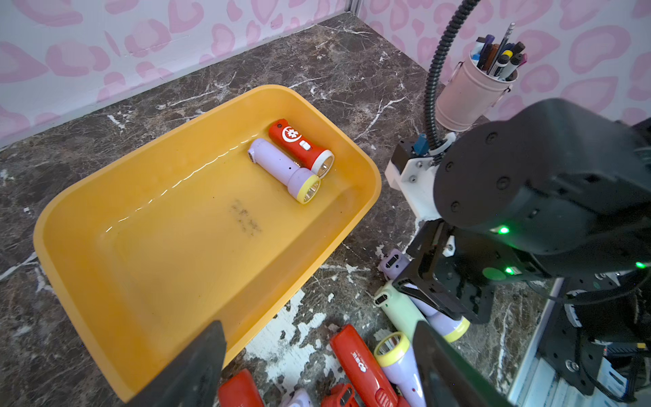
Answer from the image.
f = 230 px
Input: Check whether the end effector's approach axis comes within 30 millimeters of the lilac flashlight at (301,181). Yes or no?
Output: No.
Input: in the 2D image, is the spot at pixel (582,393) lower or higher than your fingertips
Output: Lower.
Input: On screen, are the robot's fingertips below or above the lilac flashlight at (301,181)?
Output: Below.
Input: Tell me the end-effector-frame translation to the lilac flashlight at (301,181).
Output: Left: 24 millimeters, down: 34 millimeters, forward: 238 millimeters.
